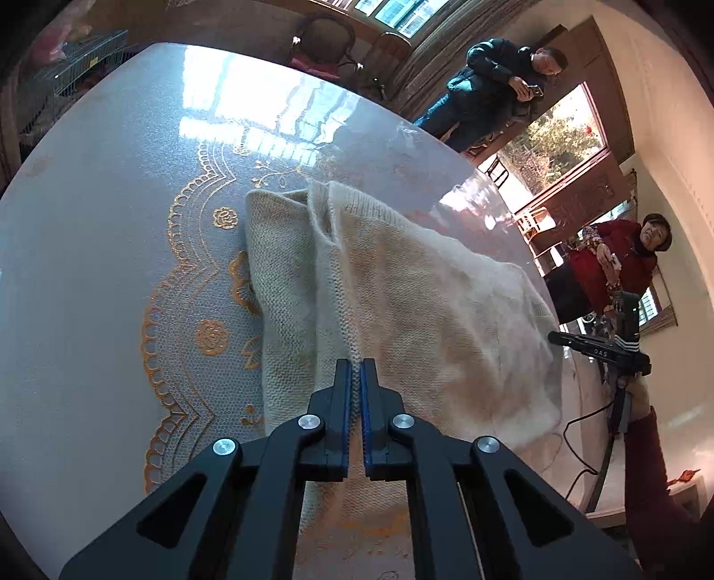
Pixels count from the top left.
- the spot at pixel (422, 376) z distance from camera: 16.9 cm
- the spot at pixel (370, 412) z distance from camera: 8.3 cm
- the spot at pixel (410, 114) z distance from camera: 192.7 cm
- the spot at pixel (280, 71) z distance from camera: 34.5 cm
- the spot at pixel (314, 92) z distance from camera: 36.0 cm
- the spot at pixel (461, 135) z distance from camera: 137.3 cm
